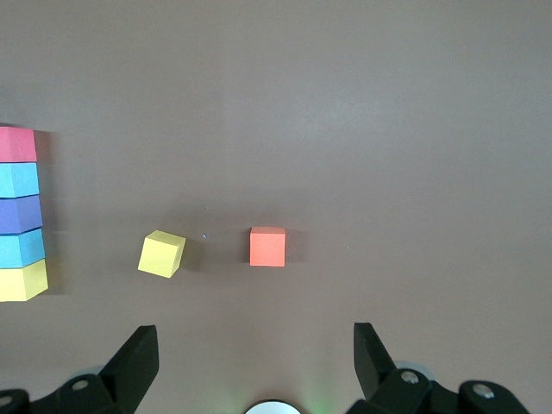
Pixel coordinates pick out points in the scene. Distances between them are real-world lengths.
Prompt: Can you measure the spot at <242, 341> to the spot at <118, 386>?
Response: 61.1 cm

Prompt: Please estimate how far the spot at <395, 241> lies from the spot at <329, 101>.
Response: 29.9 cm

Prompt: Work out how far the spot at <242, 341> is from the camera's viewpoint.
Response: 68.7 cm

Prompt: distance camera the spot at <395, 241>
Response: 65.6 cm

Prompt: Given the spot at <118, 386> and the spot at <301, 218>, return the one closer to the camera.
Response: the spot at <118, 386>

